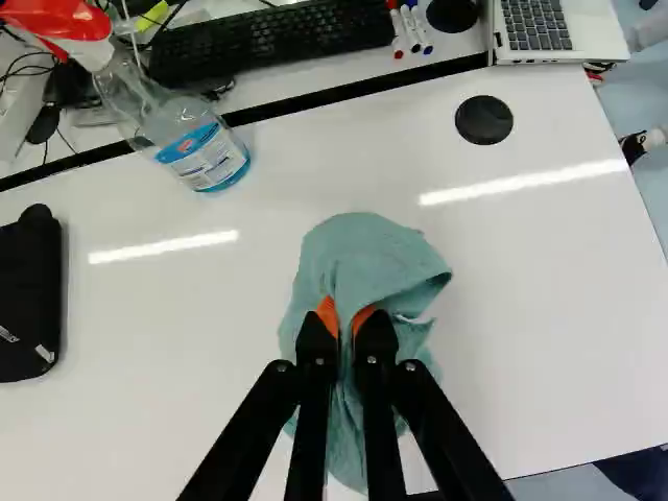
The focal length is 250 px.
Input: Depth to pixel column 140, row 209, please. Measure in centimetres.
Output: 41.5 cm
Input: Which is farther out, pixel column 589, row 26 or pixel column 273, row 464?
Output: Pixel column 589, row 26
Input: What depth does the camera see pixel column 458, row 242 at? Measure in centimetres.
Output: 36.9 cm
Input: Judging from the image, how far is pixel column 452, row 375 from pixel column 273, row 464? Measure in centimetres.
Output: 27.0 cm
Input: Checking: how far is pixel column 263, row 25 from my camera right now? Measure in centimetres.
Output: 43.0 cm
